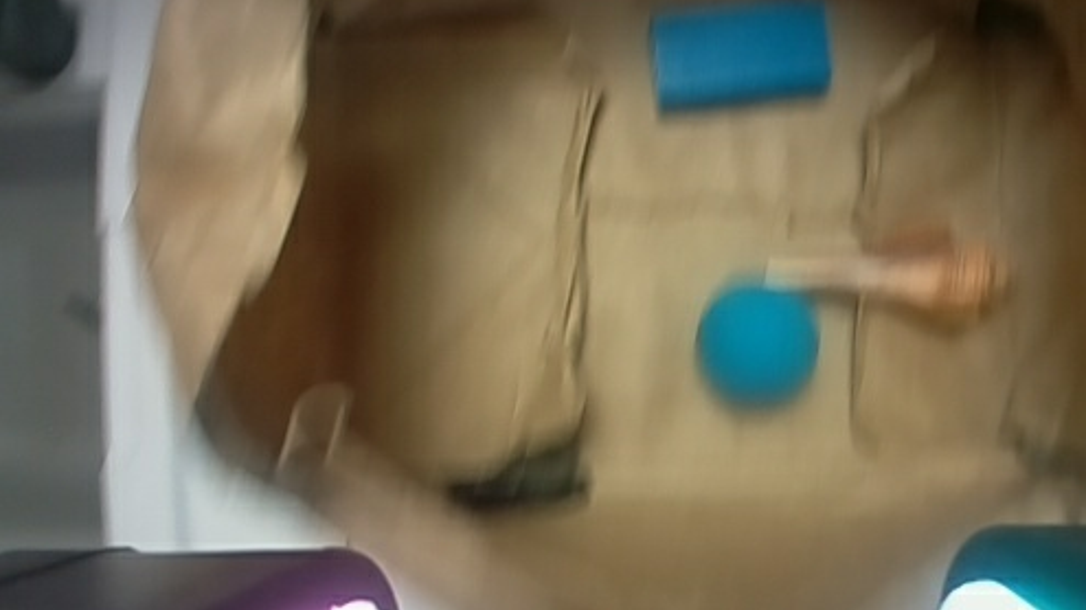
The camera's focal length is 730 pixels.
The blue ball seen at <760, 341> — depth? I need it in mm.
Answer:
approximately 227 millimeters
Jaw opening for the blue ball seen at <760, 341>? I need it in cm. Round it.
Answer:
approximately 4 centimeters
